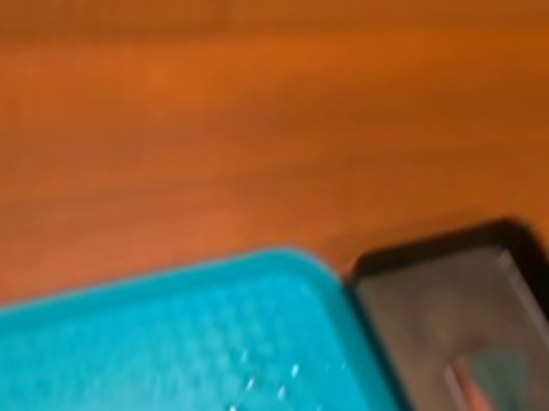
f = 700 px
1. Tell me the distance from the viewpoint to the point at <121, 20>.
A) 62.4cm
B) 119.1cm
A
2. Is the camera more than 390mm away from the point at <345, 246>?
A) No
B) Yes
B
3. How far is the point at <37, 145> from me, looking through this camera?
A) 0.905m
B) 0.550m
B
